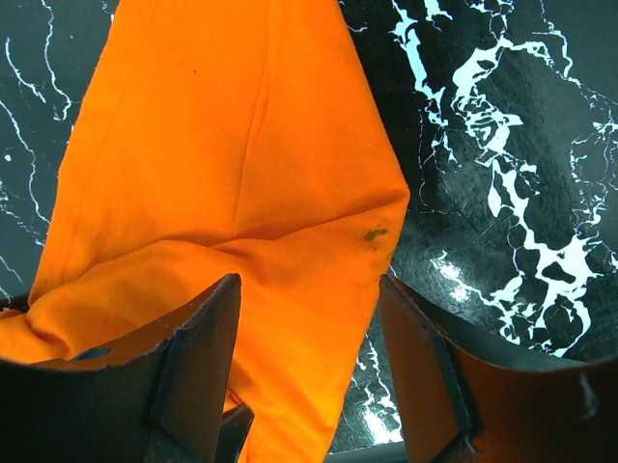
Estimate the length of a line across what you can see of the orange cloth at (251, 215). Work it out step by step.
True span: about 21.1 cm
Endpoints: (69, 146), (387, 267)
Apparent span = sqrt((387 - 69)^2 + (267 - 146)^2) = 340 px
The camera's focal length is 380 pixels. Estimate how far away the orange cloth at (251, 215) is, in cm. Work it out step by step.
Depth = focal length * true span / apparent span = 380 * 21.1 / 340 = 23.6 cm
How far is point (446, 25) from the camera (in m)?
0.181
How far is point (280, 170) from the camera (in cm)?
21.5
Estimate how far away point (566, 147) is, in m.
0.187
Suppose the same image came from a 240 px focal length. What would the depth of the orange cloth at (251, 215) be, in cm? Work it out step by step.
Depth = focal length * true span / apparent span = 240 * 21.1 / 340 = 14.9 cm
